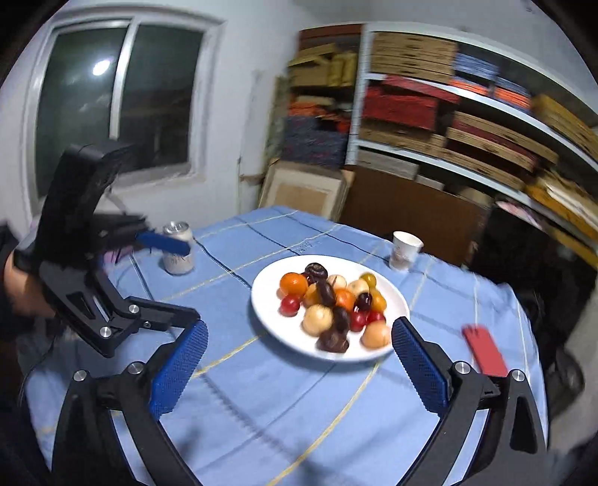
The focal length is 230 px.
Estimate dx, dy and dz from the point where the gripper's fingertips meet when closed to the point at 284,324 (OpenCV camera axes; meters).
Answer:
(-0.025, 0.065, 0.199)

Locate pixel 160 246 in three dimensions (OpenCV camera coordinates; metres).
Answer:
(-0.142, -0.009, 0.203)

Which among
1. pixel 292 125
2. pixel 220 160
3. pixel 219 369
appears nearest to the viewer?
pixel 219 369

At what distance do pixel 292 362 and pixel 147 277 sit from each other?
1.061 ft

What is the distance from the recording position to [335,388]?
9.79 inches

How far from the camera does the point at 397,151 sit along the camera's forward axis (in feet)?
3.902

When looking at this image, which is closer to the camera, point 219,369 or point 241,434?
point 241,434

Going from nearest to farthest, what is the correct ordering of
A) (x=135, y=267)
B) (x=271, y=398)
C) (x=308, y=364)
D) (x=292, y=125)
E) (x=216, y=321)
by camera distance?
(x=271, y=398) → (x=308, y=364) → (x=216, y=321) → (x=135, y=267) → (x=292, y=125)

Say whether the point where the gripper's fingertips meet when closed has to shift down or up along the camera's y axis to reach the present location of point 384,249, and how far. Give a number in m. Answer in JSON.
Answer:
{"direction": "up", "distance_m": 0.051}

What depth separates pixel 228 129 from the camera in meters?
1.321

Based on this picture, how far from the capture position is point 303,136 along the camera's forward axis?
158.2 cm

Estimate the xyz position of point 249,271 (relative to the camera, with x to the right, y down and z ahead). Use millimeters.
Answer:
(-102, 33, 452)

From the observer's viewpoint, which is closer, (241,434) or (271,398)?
(241,434)

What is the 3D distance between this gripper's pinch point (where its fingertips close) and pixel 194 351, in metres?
0.063

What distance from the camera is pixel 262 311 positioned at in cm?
31.4

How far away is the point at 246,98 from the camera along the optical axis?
1.289m

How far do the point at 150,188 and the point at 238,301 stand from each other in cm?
116.6

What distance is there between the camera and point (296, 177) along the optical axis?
60.70 inches

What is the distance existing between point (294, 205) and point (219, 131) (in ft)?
2.390

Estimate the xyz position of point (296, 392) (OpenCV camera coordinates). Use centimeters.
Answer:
(-0.5, 16.4, 24.0)

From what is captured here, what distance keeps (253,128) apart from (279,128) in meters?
0.258

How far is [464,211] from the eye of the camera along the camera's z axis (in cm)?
103.5

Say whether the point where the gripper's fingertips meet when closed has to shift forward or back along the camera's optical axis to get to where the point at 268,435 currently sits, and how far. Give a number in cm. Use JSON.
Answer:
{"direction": "forward", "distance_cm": 5.7}

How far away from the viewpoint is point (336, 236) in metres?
0.669

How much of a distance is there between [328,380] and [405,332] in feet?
0.677

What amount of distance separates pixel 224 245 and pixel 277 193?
3.858 feet

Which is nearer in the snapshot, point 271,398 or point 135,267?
point 271,398
